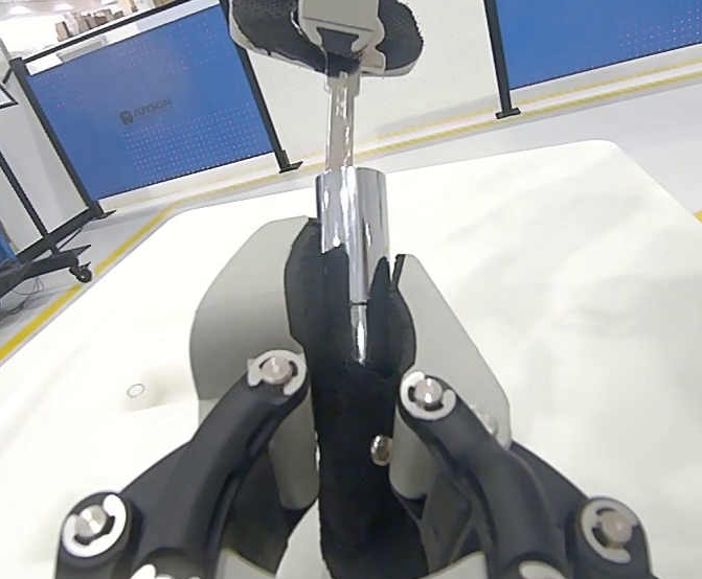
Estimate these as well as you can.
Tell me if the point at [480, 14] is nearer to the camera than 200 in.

Yep

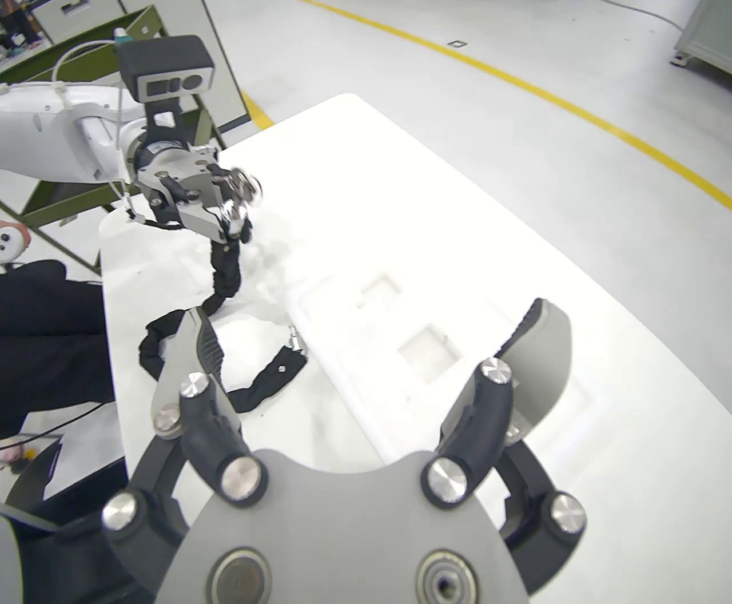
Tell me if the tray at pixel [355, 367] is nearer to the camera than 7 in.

Nope

